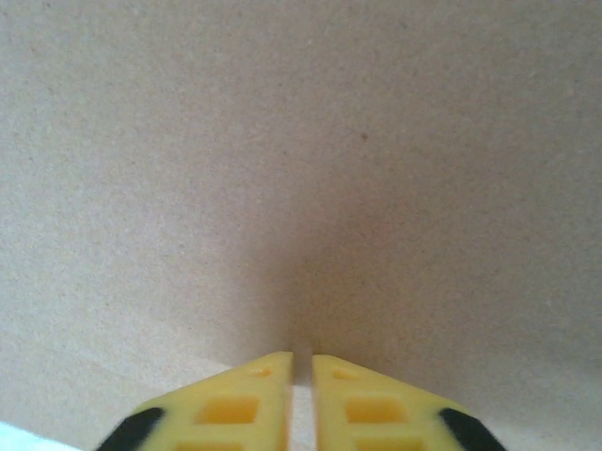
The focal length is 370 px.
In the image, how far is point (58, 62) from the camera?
0.08m

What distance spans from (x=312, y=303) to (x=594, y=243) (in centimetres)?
6.0

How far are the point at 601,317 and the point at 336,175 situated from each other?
0.07 metres

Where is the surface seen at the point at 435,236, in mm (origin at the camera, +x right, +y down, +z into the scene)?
(28, 2, 78)

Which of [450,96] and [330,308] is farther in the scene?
[330,308]

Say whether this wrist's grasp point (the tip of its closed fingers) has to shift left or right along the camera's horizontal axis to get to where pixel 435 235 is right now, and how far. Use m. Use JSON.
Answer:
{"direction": "right", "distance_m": 0.028}

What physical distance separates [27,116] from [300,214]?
6.8cm

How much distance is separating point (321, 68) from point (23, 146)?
0.245ft

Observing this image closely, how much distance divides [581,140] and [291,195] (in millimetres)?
56

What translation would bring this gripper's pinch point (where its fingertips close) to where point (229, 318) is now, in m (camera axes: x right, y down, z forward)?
(-0.019, -0.012, 0.004)

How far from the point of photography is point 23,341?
117mm

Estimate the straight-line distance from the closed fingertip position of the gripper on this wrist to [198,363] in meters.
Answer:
0.03

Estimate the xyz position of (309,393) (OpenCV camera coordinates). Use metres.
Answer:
(0.003, 0.045, 0.102)

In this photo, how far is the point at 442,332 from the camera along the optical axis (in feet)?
0.28

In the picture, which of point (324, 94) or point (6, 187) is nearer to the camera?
point (324, 94)

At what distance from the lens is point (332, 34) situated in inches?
2.69

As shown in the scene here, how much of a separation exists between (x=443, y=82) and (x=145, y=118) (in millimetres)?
62

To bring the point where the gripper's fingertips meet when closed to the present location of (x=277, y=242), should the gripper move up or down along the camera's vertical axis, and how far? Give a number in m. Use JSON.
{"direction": "up", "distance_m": 0.033}

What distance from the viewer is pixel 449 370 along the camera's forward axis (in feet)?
0.30

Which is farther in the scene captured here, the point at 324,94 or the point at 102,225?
the point at 102,225

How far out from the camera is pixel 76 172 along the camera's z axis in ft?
0.29

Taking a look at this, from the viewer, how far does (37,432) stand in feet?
0.44

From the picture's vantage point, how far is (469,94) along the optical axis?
68 millimetres

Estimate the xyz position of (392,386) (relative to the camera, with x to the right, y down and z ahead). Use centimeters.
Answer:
(1.8, 3.1, 7.1)

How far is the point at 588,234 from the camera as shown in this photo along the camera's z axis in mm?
73
